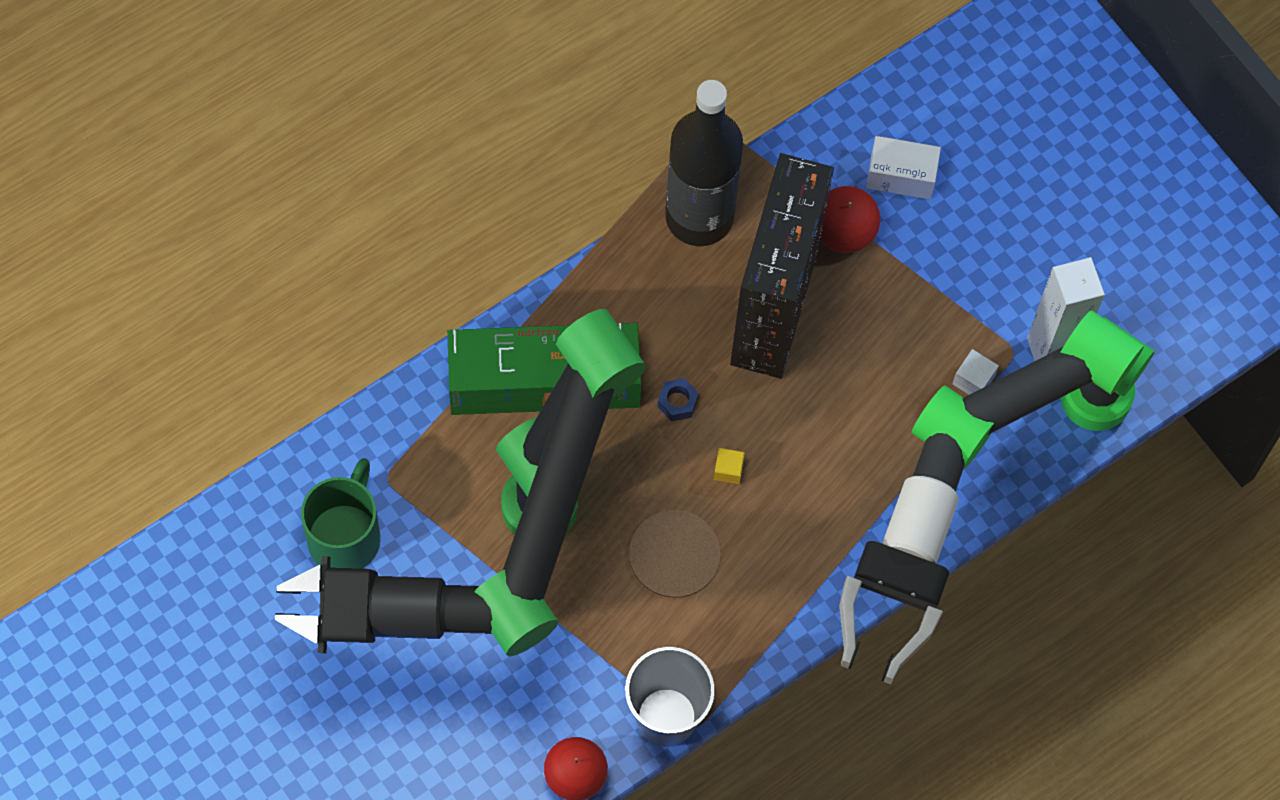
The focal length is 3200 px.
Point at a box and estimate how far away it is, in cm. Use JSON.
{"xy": [903, 167], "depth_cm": 349.8}
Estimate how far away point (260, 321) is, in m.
4.121
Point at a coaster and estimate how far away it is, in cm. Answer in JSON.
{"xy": [674, 553], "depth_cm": 337.7}
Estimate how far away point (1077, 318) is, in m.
3.329
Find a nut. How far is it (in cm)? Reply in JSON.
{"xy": [677, 388], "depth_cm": 343.3}
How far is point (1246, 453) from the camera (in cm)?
399.6
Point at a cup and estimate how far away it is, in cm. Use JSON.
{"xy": [669, 694], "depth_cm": 332.2}
